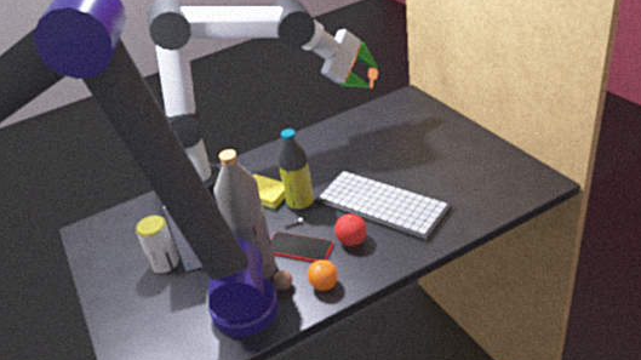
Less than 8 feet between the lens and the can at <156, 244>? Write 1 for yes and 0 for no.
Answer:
1
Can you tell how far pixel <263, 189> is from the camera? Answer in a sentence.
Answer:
The z-distance from the camera to pixel <263, 189> is 5.0 feet.
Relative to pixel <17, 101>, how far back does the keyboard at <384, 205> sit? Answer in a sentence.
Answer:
The camera's distance to the keyboard at <384, 205> is greater than its distance to pixel <17, 101> by 1.8 feet.
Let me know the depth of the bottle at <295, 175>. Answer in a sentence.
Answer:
The distance from the camera to the bottle at <295, 175> is 4.6 feet.
